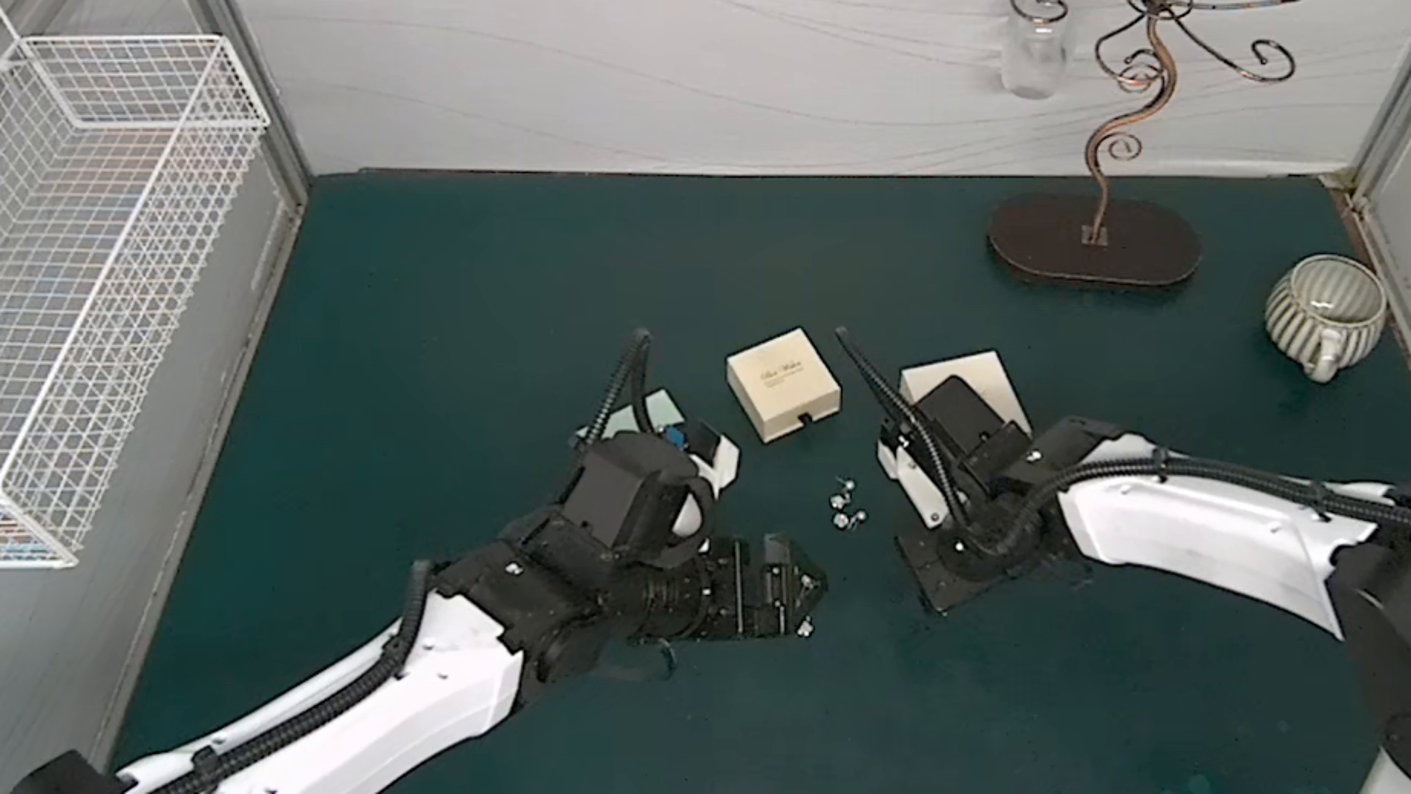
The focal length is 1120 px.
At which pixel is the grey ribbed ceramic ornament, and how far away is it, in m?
(1330, 310), 1.110 m
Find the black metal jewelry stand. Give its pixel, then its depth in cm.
(1094, 238), 116.9 cm
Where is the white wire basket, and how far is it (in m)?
(77, 204), 0.772 m
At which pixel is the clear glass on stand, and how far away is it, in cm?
(1033, 54), 106.1 cm
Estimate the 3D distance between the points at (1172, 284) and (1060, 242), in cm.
11.9
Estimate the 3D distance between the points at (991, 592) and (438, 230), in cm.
71.1
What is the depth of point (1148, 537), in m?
0.621
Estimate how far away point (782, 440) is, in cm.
101.1
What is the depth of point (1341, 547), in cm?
50.7
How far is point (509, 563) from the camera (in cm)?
61.7
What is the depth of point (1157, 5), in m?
0.940
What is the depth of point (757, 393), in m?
1.023
